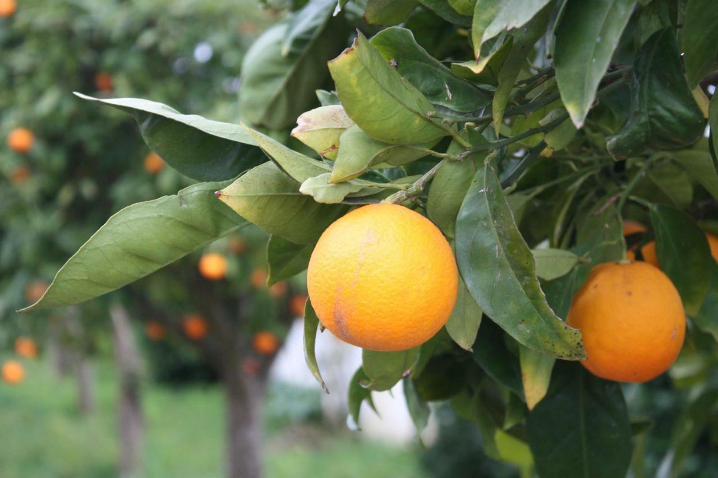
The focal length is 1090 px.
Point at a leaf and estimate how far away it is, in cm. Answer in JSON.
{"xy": [140, 245], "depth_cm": 56.8}
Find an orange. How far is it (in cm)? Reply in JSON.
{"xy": [382, 278], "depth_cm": 51.8}
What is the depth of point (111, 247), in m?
0.564
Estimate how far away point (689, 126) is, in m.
0.541
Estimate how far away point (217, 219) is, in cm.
57.2
